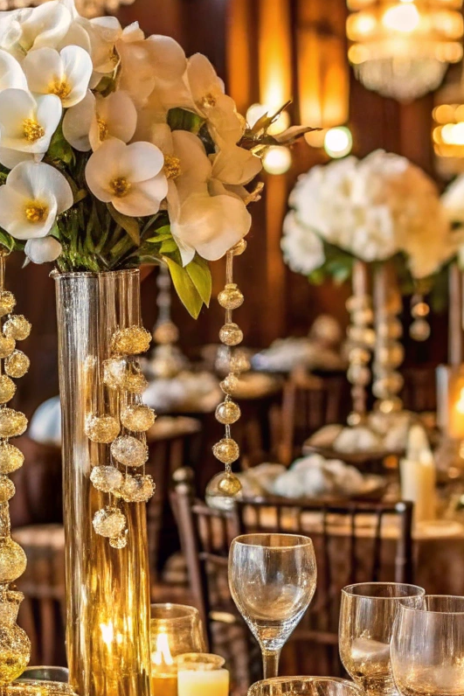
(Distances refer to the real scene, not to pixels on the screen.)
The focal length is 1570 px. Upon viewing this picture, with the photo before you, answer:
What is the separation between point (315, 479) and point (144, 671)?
1.99 meters

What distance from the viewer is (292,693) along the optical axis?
1489mm

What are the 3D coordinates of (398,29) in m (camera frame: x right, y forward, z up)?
(0.93, 8.95, 1.78)

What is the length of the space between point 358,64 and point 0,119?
8828mm

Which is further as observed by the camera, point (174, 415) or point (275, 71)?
point (275, 71)

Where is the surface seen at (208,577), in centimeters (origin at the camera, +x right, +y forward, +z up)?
(-5, 324, -47)

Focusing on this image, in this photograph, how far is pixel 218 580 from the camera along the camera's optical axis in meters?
3.23

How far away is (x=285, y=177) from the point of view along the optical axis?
34.6 ft

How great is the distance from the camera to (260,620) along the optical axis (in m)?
1.65

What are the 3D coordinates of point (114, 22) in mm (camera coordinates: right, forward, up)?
(-110, 1485, 303)

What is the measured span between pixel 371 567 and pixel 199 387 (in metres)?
3.07

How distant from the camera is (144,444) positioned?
1.51 m

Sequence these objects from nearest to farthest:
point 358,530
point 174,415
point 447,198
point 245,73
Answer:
point 358,530 → point 447,198 → point 174,415 → point 245,73

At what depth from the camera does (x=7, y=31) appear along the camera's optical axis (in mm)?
1431

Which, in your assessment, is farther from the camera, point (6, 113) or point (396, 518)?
point (396, 518)

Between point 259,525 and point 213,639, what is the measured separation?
0.94 feet

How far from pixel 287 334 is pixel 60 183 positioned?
31.4 ft

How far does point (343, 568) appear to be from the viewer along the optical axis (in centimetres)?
328

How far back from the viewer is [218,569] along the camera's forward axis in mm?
3144

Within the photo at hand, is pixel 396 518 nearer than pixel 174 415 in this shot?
Yes

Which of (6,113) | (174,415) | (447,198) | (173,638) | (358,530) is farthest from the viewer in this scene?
(174,415)

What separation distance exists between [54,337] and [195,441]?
434cm

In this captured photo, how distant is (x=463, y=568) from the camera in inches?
135
